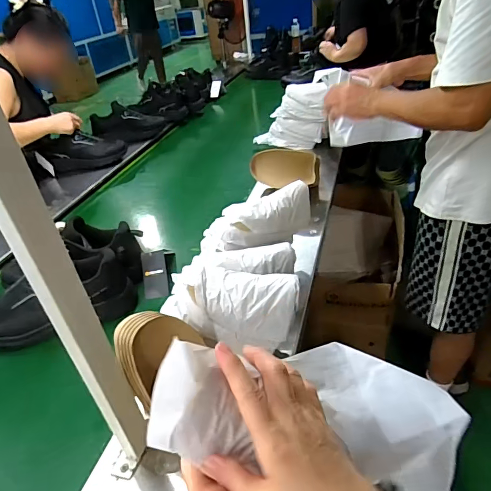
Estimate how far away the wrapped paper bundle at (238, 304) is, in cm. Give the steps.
Endpoints: (162, 305), (295, 317)
True size ≈ 20.6 cm
Size in the image = √((295 − 162)² + (317 − 305)²) = 134 px
Focal length ≈ 400 px
Depth = focal length × true size / size in the image = 400 × 20.6 / 134 = 61.5 cm
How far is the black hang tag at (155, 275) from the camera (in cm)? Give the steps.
Endpoints: (152, 251), (157, 298)
True size ≈ 10.7 cm
Size in the image = √((157 − 152)² + (298 − 251)²) = 47 px
Depth = focal length × true size / size in the image = 400 × 10.7 / 47 = 91.1 cm
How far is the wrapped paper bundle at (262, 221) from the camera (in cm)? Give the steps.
Endpoints: (200, 245), (310, 205)
True size ≈ 23.8 cm
Size in the image = √((310 − 200)² + (245 − 205)²) = 117 px
Depth = focal length × true size / size in the image = 400 × 23.8 / 117 = 81.4 cm
